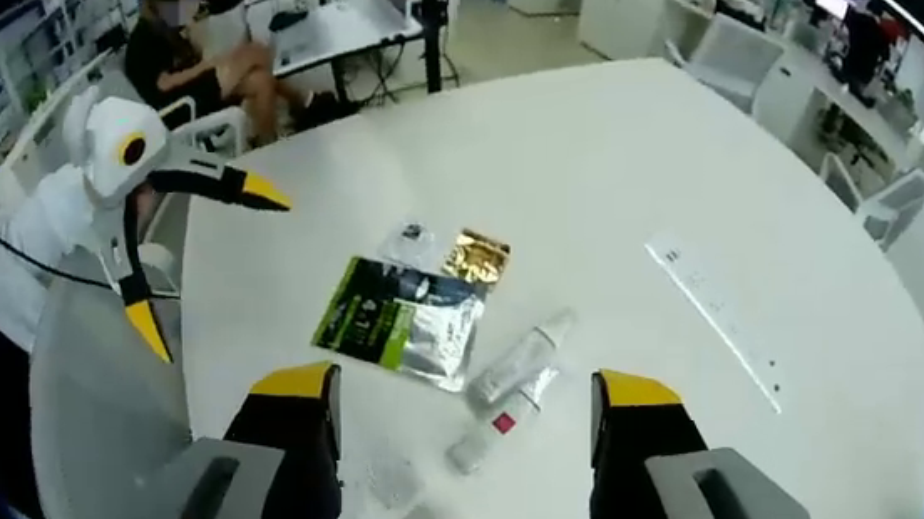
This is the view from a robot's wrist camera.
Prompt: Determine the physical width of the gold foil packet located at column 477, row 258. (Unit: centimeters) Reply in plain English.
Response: The gold foil packet located at column 477, row 258 is roughly 6.2 centimeters across.

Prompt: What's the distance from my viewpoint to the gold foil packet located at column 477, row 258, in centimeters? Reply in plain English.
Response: The gold foil packet located at column 477, row 258 lies at roughly 39.4 centimeters from the camera.

